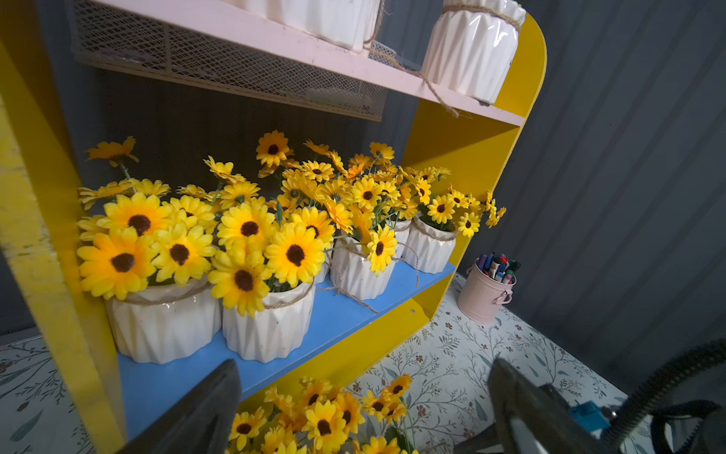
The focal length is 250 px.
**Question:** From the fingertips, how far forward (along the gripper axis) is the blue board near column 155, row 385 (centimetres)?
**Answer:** 7.3

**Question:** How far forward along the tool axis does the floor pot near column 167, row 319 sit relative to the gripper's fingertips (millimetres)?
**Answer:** 94

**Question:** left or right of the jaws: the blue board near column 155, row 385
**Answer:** left

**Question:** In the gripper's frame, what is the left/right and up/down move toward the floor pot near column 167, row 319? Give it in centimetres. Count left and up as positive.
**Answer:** [+16.3, -7.2]

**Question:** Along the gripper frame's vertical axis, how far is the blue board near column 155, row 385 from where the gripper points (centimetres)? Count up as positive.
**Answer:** -12.2

